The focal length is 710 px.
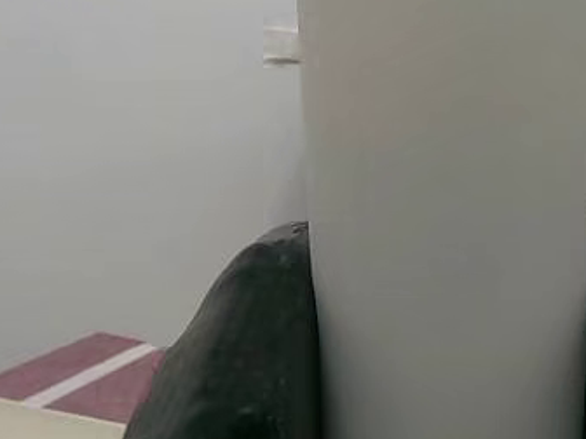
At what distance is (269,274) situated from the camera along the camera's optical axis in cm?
7.7

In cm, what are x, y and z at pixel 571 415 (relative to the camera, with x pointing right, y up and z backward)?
(3.0, -2.1, -7.4)

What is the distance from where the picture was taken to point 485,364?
0.071 metres

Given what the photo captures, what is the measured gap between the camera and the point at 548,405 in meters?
0.073

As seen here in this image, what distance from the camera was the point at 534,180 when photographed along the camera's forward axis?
0.066 meters

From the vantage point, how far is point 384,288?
72 millimetres

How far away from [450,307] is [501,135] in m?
0.018

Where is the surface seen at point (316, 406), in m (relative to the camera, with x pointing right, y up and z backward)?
(0.003, -0.020, -0.078)

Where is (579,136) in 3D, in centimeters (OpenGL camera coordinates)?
(2.9, 0.8, -6.7)

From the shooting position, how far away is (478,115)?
6.5 centimetres

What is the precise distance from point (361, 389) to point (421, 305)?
0.013 metres

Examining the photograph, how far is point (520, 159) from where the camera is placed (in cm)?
6.6

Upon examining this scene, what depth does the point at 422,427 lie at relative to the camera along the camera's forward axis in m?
0.074

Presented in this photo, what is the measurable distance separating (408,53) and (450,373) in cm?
3.3

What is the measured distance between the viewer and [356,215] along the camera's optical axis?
0.072 m

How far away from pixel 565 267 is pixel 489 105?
0.74 inches
